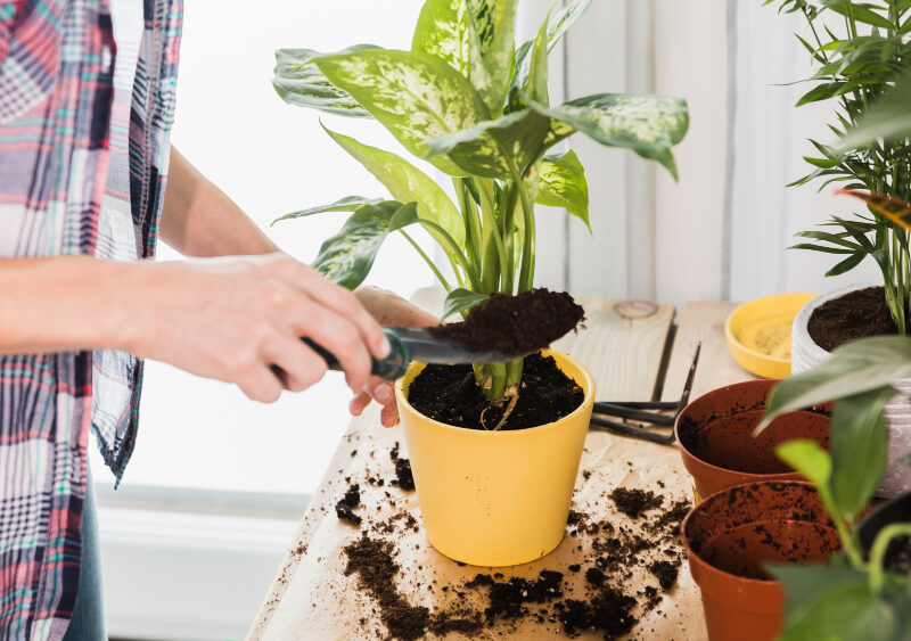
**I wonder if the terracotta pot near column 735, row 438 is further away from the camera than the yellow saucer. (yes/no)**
No

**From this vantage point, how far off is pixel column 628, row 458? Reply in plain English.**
It's roughly 116.1 centimeters from the lens.

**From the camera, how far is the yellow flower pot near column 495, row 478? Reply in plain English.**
It's 99.6 centimeters away.

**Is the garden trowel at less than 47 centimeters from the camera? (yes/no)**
No

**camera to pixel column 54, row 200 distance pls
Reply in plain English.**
The camera is 91.9 centimeters from pixel column 54, row 200.

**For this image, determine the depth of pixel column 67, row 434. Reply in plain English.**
Pixel column 67, row 434 sits about 94.7 centimeters away.

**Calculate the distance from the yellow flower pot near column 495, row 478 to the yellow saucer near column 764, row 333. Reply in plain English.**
Approximately 44.5 centimeters.

